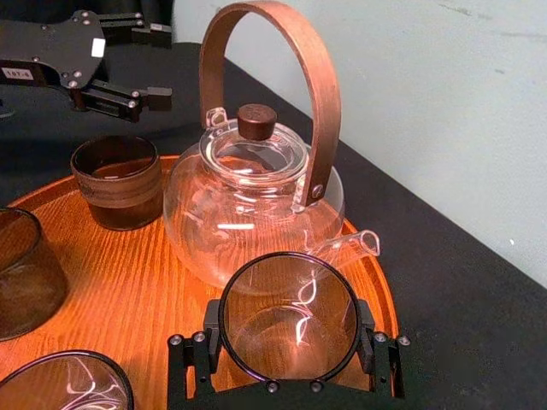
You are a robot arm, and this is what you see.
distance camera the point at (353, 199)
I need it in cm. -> It's about 36.7 centimeters away.
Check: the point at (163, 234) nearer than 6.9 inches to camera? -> no
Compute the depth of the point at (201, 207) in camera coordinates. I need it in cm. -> It's about 23.4 centimeters away.
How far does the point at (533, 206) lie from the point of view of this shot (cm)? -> Maybe 28.9 centimeters.
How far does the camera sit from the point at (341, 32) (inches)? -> 16.0 inches.
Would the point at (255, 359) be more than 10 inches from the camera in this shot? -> no
